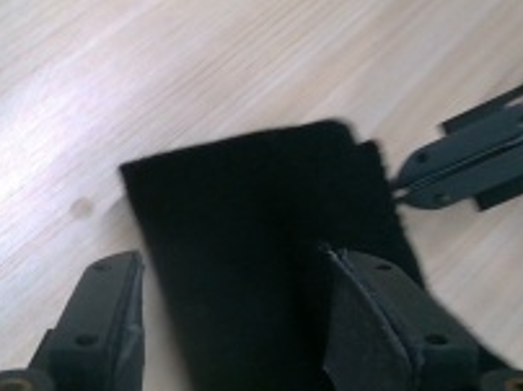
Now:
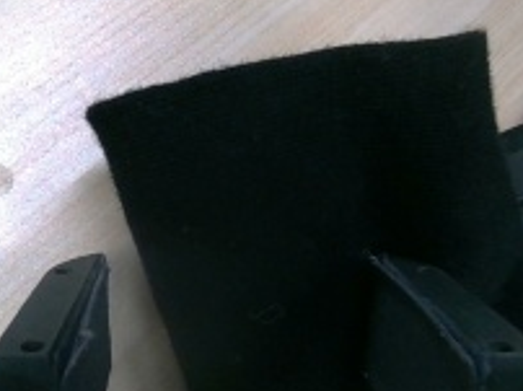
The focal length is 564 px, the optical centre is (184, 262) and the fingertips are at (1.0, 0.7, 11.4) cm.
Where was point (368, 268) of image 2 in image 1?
[329, 262]
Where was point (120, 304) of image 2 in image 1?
[149, 302]
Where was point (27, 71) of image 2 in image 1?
[101, 132]
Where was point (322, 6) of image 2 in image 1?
[303, 80]
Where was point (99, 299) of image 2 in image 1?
[139, 295]
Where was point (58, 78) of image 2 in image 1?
[121, 137]
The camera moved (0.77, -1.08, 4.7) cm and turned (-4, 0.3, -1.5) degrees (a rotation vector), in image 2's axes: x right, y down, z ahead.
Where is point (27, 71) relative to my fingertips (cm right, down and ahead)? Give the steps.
Same point in image 1: (101, 132)
Lens distortion: small
Without the rotation = (101, 132) rotated by (4, -0.3, 1.5) degrees = (100, 87)
Disparity in x = 100 - 27 = 73 px
Pixels from centre = 100 - 184 = -84 px
Depth = (focal length * move right - pixels from centre * move ahead) / disparity = (564 * 0.77 - (-84) * 4.7) / 73 = (434.28 - (-394.8)) / 73 = 829.08 / 73 = 11.4 cm
Right of the camera = (x - centre x) * depth / focal length = (27 - 184) * 11.4 / 564 = -3.2 cm
Down from the camera = (y - centre y) * depth / focal length = (71 - 262) * 11.4 / 564 = -3.9 cm
Offset = (right, down, depth) - fingertips = (-3.2, -3.9, 11.4) - (1.0, 0.7, 11.4) = (-4.2, -4.6, 0.0) cm
Is that point where the fingertips would close? no
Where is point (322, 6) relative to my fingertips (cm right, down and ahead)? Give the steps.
Same point in image 1: (303, 80)
Lens distortion: small
Without the rotation = (303, 80) rotated by (4, -0.3, 1.5) degrees = (308, 39)
Disparity in y = 39 - 6 = 33 px
Pixels from centre = 39 - 262 = -223 px
Depth = (focal length * move down - pixels from centre * move ahead) / disparity = (564 * (-1.08) - (-223) * 4.7) / 33 = (-609.12 - (-1048.1)) / 33 = 438.98 / 33 = 13.3 cm
Right of the camera = (x - centre x) * depth / focal length = (322 - 184) * 13.3 / 564 = 3.3 cm
Down from the camera = (y - centre y) * depth / focal length = (6 - 262) * 13.3 / 564 = -6.0 cm
Offset = (right, down, depth) - fingertips = (3.3, -6.0, 13.3) - (1.0, 0.7, 11.4) = (2.3, -6.7, 1.9) cm
Is that point where the fingertips would close? no
